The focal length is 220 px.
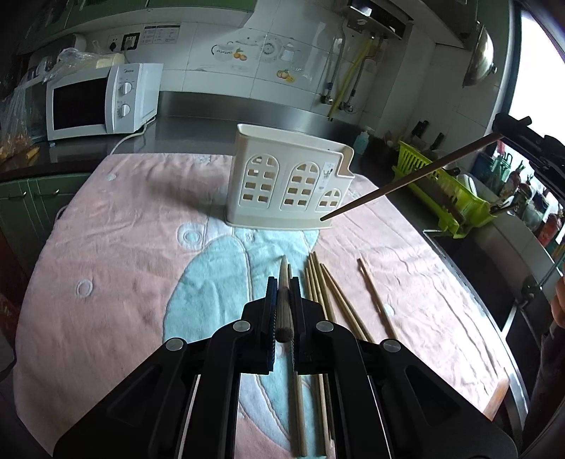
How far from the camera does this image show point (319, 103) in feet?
3.311

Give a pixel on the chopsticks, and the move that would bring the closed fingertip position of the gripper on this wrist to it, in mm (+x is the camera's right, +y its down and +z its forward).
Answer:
[324,293], offset (52, 50, 139)

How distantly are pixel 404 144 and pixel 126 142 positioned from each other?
3.323 feet

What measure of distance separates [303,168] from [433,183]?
0.628 meters

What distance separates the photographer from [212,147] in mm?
582

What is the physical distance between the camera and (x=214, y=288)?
23.5cm

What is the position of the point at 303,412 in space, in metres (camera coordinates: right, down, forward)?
(0.018, 0.174, 0.151)

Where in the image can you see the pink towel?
(124, 247)

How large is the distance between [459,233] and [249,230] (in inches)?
31.46

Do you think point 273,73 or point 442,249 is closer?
point 442,249

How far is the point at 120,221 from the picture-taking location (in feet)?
0.850

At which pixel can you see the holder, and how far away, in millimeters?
(288,182), 299 millimeters

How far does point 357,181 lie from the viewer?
632 millimetres

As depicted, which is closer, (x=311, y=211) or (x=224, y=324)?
(x=224, y=324)

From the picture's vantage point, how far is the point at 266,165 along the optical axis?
27.6cm

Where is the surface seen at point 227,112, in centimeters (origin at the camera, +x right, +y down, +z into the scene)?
(-27.0, -54.5, 89.9)

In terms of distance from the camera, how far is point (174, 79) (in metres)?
0.719

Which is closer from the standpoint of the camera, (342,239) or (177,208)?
(177,208)

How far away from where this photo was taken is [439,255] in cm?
48.0

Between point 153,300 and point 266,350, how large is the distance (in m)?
0.185
